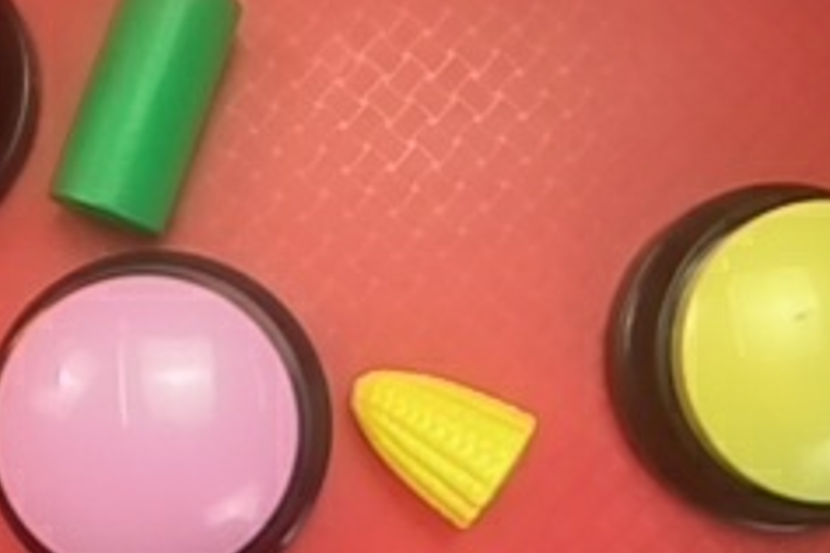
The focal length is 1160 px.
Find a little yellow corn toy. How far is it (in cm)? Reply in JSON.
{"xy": [446, 449], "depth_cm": 29.5}
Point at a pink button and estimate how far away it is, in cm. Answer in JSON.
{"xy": [152, 418], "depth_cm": 27.2}
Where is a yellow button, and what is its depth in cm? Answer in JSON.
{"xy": [828, 351], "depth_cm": 27.8}
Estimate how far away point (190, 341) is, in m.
0.28
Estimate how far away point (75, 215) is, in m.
0.32
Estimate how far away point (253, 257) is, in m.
0.32
